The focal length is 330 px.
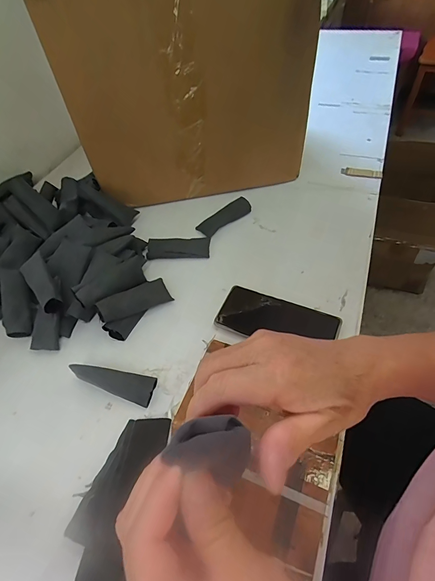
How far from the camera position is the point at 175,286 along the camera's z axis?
0.508m

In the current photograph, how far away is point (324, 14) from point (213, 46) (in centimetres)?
93.3

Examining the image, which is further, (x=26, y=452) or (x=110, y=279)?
(x=110, y=279)

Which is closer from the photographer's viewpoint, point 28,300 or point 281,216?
point 28,300

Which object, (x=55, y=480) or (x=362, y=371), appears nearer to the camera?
(x=362, y=371)

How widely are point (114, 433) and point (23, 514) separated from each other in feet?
0.372

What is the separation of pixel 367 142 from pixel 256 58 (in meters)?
0.318

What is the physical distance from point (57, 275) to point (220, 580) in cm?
44.2

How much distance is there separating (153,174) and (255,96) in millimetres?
257

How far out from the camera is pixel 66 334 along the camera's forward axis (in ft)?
1.568

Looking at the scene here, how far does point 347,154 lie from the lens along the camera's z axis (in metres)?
0.698

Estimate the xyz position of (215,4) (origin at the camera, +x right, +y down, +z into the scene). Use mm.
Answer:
(-4, -438, 507)

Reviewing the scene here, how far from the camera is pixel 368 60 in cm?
94.3

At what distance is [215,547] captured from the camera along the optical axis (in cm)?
13.7

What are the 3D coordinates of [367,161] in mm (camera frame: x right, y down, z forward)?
(310, -266, 680)

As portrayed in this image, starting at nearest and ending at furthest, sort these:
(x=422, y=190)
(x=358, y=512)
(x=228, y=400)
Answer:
(x=228, y=400) → (x=358, y=512) → (x=422, y=190)

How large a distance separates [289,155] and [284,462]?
27.29 inches

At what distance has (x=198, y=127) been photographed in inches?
21.10

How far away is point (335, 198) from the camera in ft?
2.090

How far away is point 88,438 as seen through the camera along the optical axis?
394 millimetres

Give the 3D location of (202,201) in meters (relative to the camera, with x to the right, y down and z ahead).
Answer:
(-0.029, -0.173, 0.643)

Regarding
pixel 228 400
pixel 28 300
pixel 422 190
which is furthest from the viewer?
pixel 422 190

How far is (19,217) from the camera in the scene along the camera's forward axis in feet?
1.872
